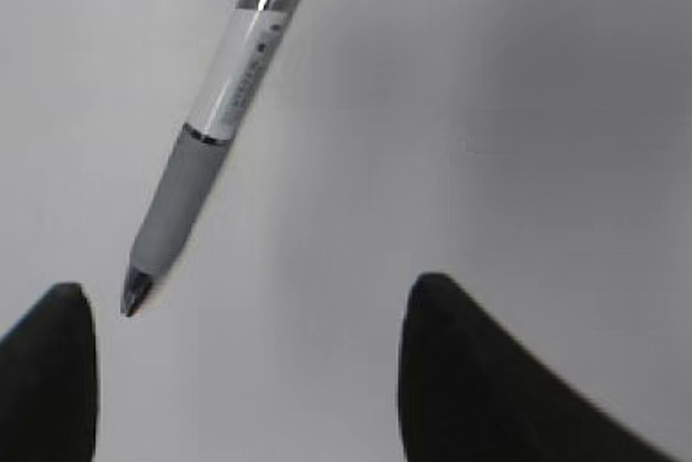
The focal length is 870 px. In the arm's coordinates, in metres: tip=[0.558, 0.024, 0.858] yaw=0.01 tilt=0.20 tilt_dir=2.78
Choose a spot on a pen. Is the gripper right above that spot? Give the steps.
Pen: at (245, 80)
Going straight down, the gripper lands at: (315, 135)
Gap right in the picture ≈ -0.016 m
Gap up in the picture ≈ 0.015 m
Picture right, in the arm's axes = (cos(yaw), sin(yaw)) = (cos(0.01), sin(0.01)) = (1.000, 0.010)
Picture up, in the arm's axes = (-sin(yaw), cos(yaw)) = (-0.010, 1.000)
Move = gap right × picture right + gap up × picture up = -0.016 × (1.000, 0.010) + 0.015 × (-0.010, 1.000) = (-0.016, 0.015) m
Target = tip + move = (0.558, 0.024) + (-0.016, 0.015) = (0.542, 0.039) m
Length of the move = √((-0.016)² + 0.015²) = 0.022 m
Lined up (within 0.02 m)? 0.022 ≥ 0.02, so no
